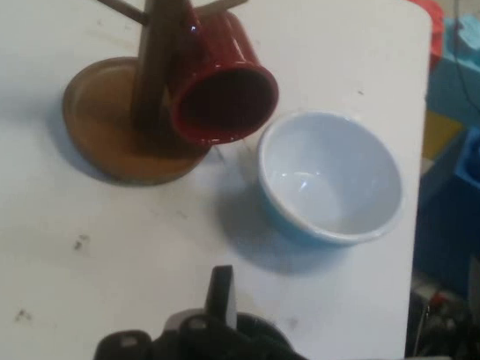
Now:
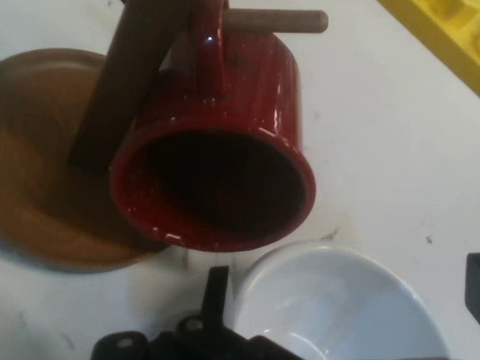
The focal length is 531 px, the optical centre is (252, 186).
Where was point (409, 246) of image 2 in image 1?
[351, 101]
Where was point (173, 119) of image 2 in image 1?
[194, 74]
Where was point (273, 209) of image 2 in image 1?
[259, 104]
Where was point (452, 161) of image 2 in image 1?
[362, 35]
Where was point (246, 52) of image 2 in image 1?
[212, 24]
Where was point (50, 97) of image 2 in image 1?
[105, 93]
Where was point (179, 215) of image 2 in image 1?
[209, 129]
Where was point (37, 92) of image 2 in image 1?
[98, 94]
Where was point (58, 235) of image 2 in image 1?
[150, 165]
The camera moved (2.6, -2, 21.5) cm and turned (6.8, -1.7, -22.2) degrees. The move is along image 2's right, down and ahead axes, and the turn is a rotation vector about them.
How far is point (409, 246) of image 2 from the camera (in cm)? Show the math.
In image 1: (351, 101)
Lens distortion: small
Without the rotation = (351, 101) rotated by (-6.8, 1.7, 22.2) degrees = (379, 209)
Disparity in y = 209 - 246 = -37 px
Pixels from centre = 209 - 186 = 23 px
Depth = (focal length * move down - pixels from centre * move ahead) / disparity = (531 * (-2) - 23 * 21.5) / (-37) = (-1062 - 494.5) / (-37) = -1556.5 / (-37) = 42.1 cm
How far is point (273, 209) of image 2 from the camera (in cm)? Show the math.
In image 1: (259, 104)
Lens distortion: small
Without the rotation = (259, 104) rotated by (-6.8, 1.7, 22.2) degrees = (292, 178)
Disparity in y = 178 - 209 = -31 px
Pixels from centre = 178 - 186 = -8 px
Depth = (focal length * move down - pixels from centre * move ahead) / disparity = (531 * (-2) - (-8) * 21.5) / (-31) = (-1062 - (-172)) / (-31) = -890 / (-31) = 28.7 cm
